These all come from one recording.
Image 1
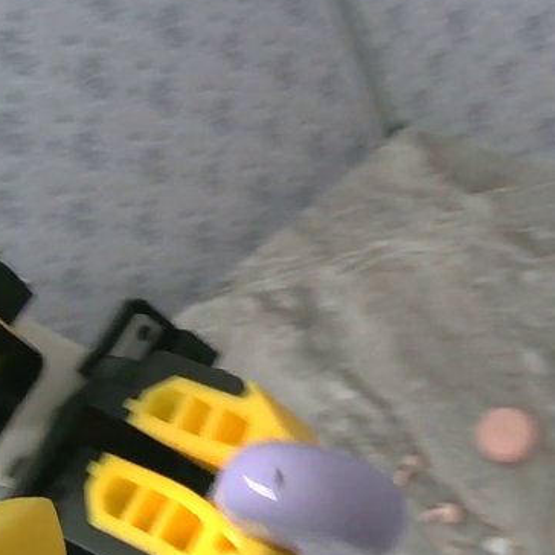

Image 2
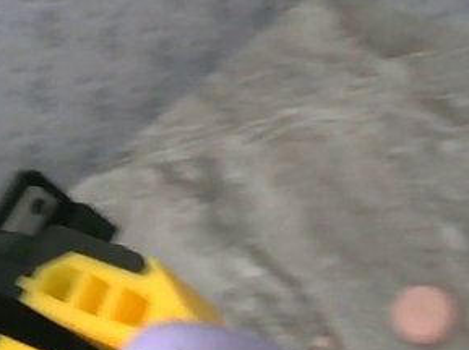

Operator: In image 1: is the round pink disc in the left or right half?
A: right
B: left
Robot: A
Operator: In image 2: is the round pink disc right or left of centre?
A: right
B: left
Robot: A
